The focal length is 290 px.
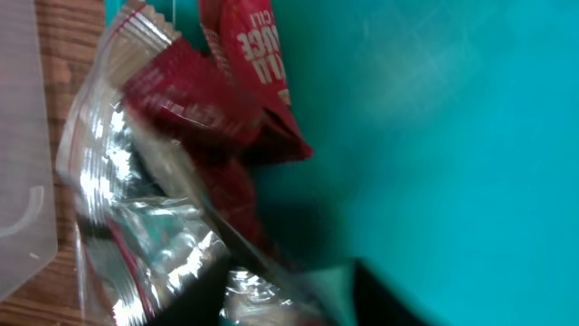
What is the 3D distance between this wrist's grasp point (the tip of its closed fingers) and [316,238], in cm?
3.2

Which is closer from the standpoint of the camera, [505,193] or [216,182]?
[216,182]

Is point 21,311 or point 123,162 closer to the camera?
point 123,162

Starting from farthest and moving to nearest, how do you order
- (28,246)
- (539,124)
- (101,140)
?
(28,246)
(539,124)
(101,140)

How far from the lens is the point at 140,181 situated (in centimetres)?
8.3

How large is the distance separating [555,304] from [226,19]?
0.173m

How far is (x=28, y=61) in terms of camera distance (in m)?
0.114

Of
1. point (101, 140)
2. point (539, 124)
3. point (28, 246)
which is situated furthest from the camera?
point (28, 246)

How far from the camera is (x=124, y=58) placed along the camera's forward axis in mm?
79

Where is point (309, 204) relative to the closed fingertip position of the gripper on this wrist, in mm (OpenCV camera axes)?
(9, -17, 26)

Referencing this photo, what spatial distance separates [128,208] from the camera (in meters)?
0.087

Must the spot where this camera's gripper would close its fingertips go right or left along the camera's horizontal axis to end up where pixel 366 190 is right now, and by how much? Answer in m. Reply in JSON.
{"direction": "right", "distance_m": 0.031}

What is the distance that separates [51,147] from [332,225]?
12.4 centimetres

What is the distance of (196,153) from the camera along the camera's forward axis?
0.085 metres

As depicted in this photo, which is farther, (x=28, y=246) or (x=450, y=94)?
(x=28, y=246)

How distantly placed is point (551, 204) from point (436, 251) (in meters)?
0.047

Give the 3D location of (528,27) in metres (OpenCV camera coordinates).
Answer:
(0.080, -0.046, 0.098)

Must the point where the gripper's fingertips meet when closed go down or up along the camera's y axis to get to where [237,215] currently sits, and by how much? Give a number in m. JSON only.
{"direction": "up", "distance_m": 0.018}

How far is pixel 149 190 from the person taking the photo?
0.276 feet

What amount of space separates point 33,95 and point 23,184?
1.61 inches

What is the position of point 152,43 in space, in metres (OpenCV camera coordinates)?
(-0.038, -0.033, 0.080)

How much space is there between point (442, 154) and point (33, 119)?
0.166m

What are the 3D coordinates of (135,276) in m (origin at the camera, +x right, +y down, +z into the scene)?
(-0.051, 0.037, 0.096)

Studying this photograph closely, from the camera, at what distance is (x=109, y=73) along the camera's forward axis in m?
0.078

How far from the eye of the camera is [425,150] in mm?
112

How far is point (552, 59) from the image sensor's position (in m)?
0.100
